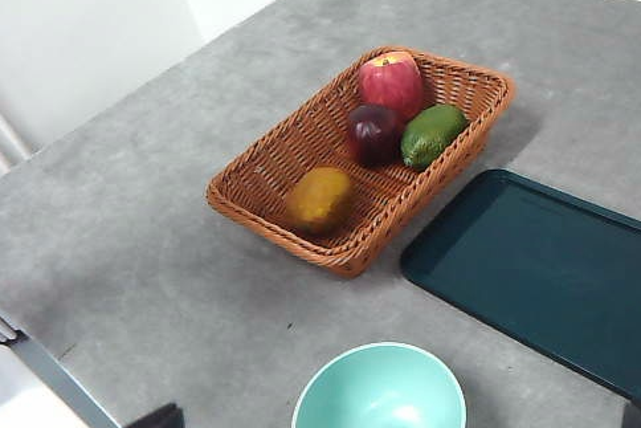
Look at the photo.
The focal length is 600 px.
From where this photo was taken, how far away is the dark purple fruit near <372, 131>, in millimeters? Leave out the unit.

589

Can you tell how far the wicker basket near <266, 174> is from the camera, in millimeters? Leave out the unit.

607

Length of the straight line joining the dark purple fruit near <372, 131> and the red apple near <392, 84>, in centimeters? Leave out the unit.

6.7

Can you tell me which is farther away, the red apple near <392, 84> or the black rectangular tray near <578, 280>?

red apple

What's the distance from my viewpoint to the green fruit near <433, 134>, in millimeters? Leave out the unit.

576

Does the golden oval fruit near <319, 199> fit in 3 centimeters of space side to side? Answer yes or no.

No.

